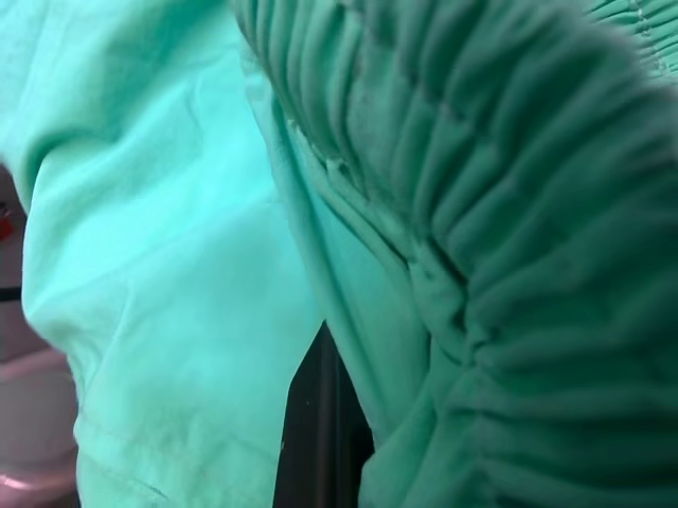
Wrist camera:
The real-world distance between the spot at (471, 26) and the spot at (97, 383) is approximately 0.116m.
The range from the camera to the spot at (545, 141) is 0.066m.
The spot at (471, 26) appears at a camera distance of 0.069m.
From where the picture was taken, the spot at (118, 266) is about 0.114m away.
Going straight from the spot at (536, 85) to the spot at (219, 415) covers 0.092m.
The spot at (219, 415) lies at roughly 0.095m from the camera.
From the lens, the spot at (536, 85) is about 0.067m away.
